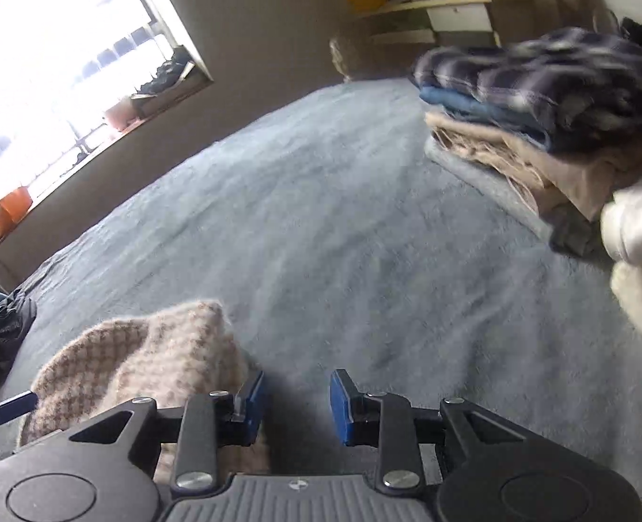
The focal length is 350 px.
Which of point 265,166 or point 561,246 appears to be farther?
point 265,166

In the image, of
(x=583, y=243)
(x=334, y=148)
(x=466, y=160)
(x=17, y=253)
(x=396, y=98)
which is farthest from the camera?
(x=17, y=253)

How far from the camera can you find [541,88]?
0.539 ft

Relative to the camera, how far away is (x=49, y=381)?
230 millimetres

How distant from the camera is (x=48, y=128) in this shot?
5.336 feet

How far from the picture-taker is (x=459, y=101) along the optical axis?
25.8 cm

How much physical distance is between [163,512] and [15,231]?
193.2 centimetres

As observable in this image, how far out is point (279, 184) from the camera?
1.669 feet

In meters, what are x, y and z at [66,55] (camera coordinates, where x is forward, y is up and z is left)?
(1.463, 1.311, 1.496)

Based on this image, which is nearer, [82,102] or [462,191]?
[462,191]

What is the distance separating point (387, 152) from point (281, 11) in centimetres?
126.4

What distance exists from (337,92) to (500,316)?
2.467 feet

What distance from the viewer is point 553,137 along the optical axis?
0.579 ft

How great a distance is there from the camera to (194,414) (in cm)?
7.6

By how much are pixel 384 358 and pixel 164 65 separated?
194.7 cm

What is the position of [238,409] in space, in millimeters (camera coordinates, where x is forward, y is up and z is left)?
(87, -40, 22)

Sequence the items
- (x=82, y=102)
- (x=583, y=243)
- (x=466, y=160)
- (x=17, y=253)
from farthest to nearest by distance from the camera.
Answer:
(x=82, y=102) → (x=17, y=253) → (x=466, y=160) → (x=583, y=243)

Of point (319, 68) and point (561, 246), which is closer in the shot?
point (561, 246)

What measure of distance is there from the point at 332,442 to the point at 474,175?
0.875 ft

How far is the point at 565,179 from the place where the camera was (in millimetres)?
201

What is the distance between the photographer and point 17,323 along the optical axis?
0.538 metres

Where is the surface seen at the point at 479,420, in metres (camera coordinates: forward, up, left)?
(0.075, -0.039, -0.040)

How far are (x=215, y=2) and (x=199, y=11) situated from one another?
8.1 cm
